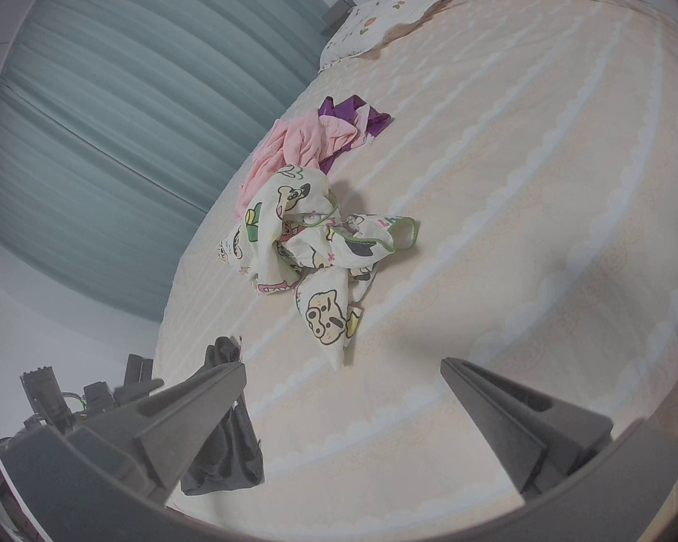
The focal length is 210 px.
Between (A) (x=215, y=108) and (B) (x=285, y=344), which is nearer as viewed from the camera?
(B) (x=285, y=344)

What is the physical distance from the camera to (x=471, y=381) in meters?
0.068

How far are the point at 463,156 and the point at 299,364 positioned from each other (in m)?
0.272

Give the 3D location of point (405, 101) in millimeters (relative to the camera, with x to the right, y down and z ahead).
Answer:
(106, -267, 273)

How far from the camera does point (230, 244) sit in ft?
0.949

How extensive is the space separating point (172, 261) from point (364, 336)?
6.983 feet

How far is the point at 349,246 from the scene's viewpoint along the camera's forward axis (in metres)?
0.164

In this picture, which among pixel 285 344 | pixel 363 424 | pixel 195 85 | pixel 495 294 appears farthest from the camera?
pixel 195 85

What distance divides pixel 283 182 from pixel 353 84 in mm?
482

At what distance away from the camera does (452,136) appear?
0.193 meters

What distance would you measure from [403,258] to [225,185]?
1.654m

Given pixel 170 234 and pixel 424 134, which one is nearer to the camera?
pixel 424 134

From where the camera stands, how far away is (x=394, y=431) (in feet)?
0.431

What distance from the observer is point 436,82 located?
24.1cm

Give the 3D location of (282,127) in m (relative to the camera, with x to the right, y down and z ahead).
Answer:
(-0.094, -0.238, 0.306)

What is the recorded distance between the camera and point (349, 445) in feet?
0.479

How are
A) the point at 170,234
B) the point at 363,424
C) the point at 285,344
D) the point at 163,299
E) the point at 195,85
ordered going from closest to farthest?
the point at 363,424 < the point at 285,344 < the point at 195,85 < the point at 170,234 < the point at 163,299

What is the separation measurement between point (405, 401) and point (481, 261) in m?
0.114

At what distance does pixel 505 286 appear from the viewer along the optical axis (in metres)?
0.121

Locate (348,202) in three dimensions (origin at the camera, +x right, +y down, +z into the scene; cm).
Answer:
(1.3, -8.8, 26.7)

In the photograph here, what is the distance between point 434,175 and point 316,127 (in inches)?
8.47

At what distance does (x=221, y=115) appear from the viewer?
3.557ft

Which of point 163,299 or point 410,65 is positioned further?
point 163,299
